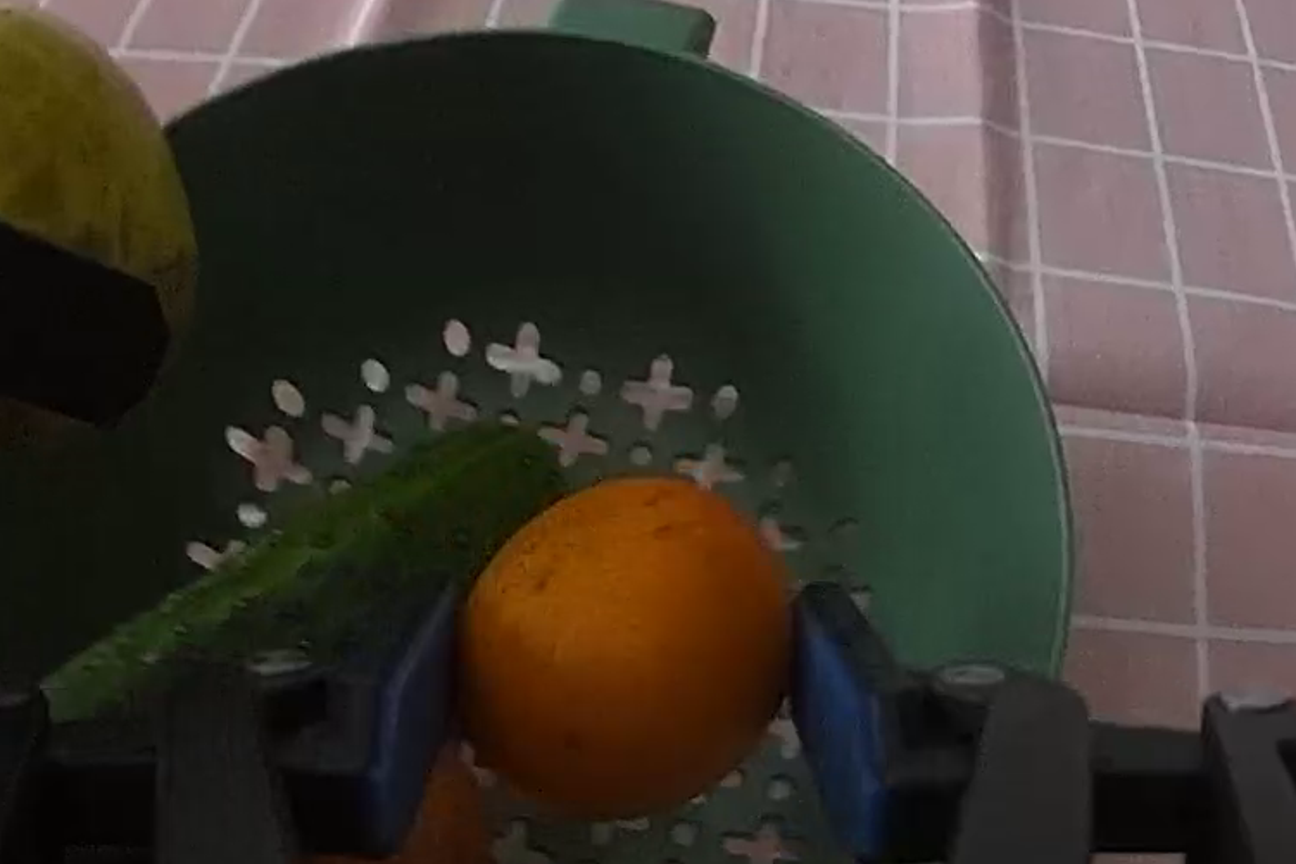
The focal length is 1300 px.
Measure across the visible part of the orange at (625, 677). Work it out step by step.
Physical size ≈ 3.6 cm
Edge pixels: (625, 476), (625, 816)
Apparent size = 816 - 476 = 340 px
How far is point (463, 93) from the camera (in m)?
0.26
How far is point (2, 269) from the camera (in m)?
0.12
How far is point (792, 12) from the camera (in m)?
0.37
